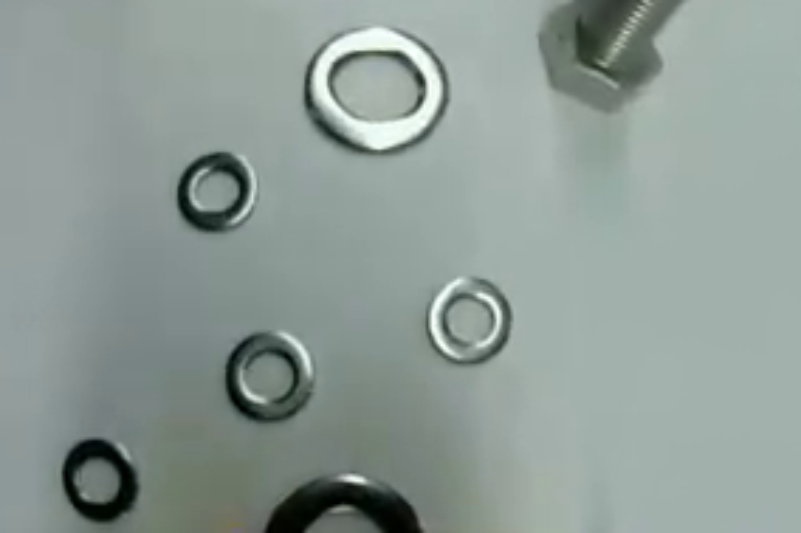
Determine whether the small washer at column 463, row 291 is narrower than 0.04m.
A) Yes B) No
A
